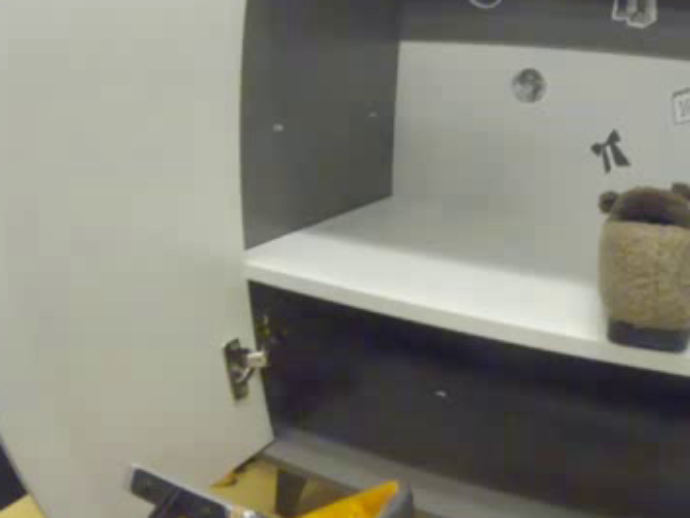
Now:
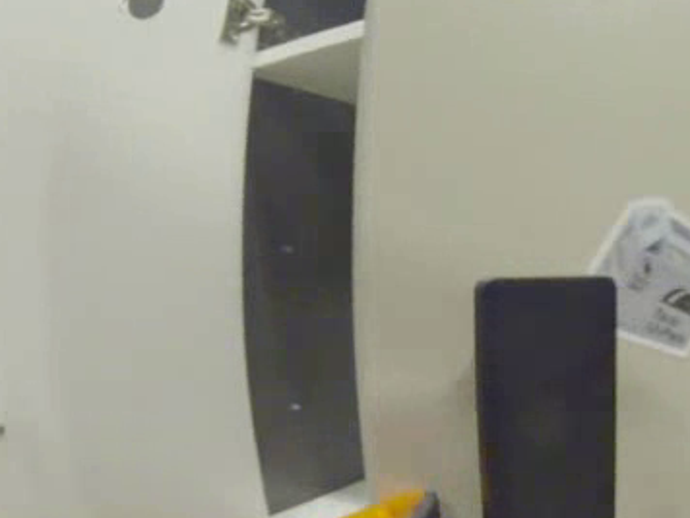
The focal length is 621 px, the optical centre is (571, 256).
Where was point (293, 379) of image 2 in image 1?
[282, 110]
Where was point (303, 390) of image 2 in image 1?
[290, 123]
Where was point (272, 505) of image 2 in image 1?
[248, 243]
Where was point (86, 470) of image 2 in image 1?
[70, 192]
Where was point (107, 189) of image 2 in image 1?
out of view
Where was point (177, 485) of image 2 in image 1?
[161, 213]
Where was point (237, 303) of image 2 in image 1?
[240, 24]
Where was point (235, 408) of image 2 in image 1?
[226, 132]
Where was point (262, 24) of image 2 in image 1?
out of view
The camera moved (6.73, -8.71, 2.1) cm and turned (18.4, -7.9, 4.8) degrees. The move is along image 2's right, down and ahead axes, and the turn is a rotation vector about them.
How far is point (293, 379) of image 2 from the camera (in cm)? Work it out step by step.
Match in image 1: (282, 110)
Lens distortion: too large to triangulate
Depth by eye ≈ 51.8 cm
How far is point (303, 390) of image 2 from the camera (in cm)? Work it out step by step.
Match in image 1: (290, 123)
Lens distortion: too large to triangulate
Depth by eye ≈ 52.8 cm
